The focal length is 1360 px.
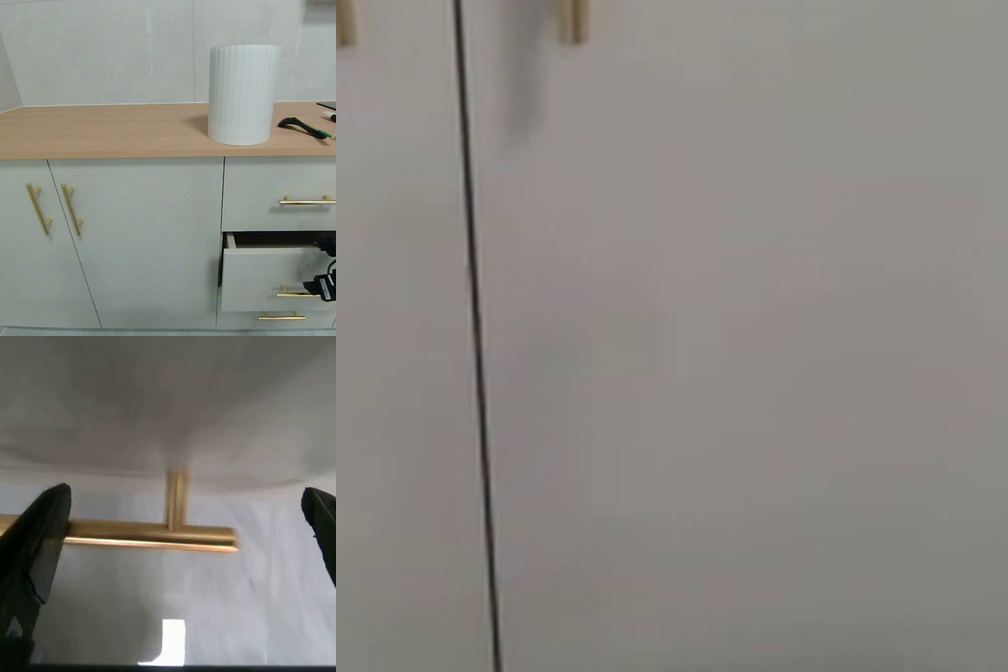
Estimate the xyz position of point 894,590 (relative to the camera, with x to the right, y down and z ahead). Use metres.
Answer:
(0.106, 0.123, 0.663)

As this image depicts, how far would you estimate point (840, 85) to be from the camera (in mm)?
513

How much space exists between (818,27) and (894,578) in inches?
11.08

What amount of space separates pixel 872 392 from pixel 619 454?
112 millimetres

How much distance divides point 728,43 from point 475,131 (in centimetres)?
9.8

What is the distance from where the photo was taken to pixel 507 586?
639 mm

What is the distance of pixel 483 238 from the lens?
1.745ft

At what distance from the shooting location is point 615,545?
0.629 m

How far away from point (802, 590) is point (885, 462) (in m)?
0.084

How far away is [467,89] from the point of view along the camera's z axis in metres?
0.497

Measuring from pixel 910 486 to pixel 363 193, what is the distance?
28.0 cm

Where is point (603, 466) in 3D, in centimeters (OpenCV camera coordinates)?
(-3.1, 5.8, 60.3)

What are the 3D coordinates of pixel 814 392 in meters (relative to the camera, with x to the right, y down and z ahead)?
(0.060, 0.024, 0.591)

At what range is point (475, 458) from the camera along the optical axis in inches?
23.35

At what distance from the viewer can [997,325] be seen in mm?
581

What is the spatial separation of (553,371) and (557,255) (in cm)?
5.6

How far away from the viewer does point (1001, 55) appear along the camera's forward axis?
20.23 inches

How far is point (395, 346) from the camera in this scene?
556 millimetres
